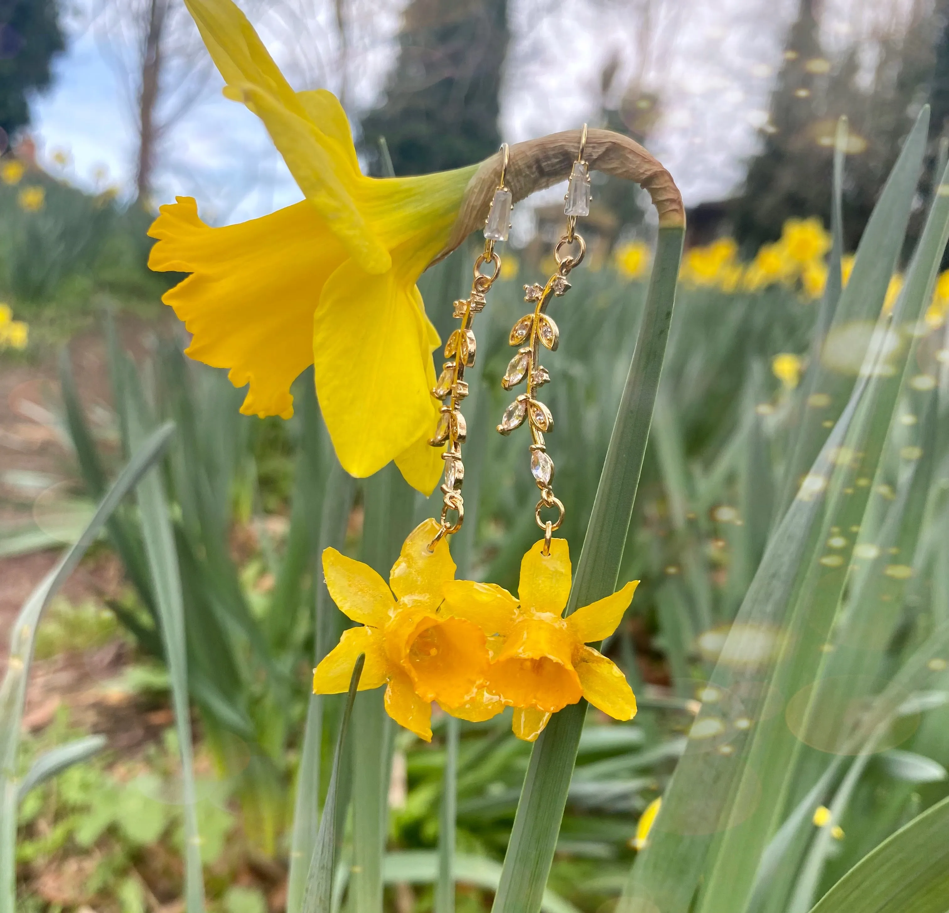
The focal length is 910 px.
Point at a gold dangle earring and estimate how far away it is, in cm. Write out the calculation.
Pixel: (550, 340)
Edges: (547, 552), (585, 123)
Size in the image = sqrt((585 - 547)^2 + (552 - 123)^2) = 431 px
Actual size: about 7.1 cm
Distance from the camera = focal length * actual size / size in the image = 910 * 7.1 / 431 = 15.0 cm
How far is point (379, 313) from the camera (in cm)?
14.1
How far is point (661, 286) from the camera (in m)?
0.14
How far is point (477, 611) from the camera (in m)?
0.14
